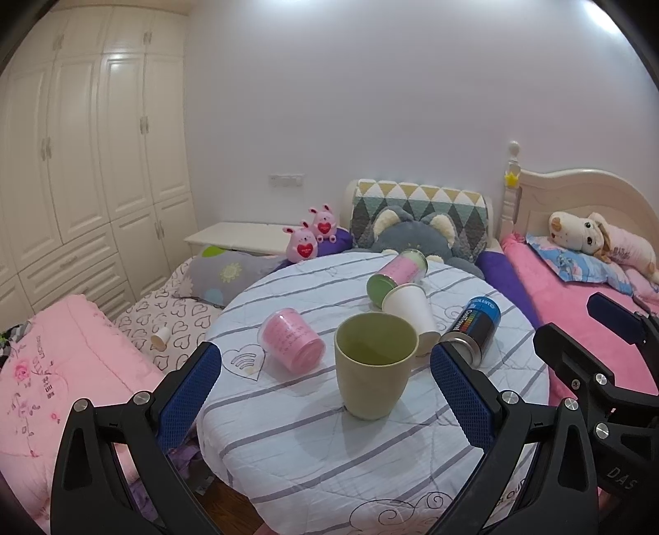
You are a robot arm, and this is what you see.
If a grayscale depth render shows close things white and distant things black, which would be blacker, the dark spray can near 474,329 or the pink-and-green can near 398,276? The pink-and-green can
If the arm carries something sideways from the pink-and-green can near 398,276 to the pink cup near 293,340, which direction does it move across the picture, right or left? Left
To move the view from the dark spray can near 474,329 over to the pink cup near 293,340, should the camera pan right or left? Left
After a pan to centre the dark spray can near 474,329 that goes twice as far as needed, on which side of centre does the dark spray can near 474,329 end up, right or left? Left
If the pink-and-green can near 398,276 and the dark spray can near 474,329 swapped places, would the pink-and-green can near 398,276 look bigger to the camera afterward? Yes
